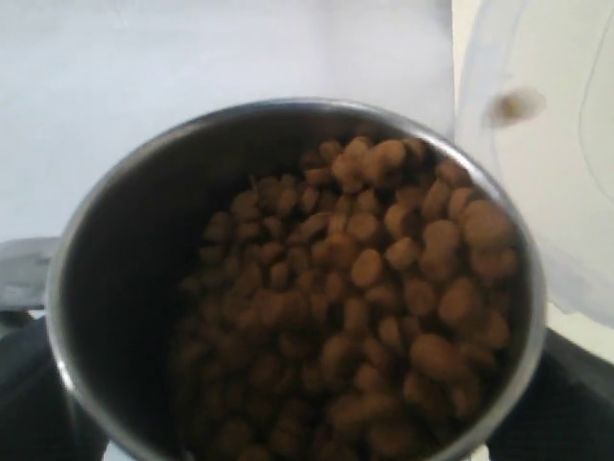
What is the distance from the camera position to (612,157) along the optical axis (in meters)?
0.289

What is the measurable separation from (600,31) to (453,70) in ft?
0.441

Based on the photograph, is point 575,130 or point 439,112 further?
point 439,112

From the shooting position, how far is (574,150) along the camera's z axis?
1.035 feet

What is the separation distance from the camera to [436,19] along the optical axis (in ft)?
1.281

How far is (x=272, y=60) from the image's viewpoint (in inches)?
13.85

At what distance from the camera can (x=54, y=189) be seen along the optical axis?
32.1 centimetres

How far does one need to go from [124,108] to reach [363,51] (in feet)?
0.606

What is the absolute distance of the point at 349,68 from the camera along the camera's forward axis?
37.3 centimetres

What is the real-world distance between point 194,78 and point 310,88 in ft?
0.288

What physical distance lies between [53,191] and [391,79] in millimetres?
267

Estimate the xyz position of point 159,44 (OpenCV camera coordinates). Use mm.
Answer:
(-99, -112, 325)

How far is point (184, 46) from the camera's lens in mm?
330

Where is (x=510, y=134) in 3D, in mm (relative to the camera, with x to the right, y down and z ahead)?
(160, -58, 370)

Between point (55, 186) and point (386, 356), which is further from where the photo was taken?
point (55, 186)

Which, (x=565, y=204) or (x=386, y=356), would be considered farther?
(x=565, y=204)

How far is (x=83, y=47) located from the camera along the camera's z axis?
1.021ft
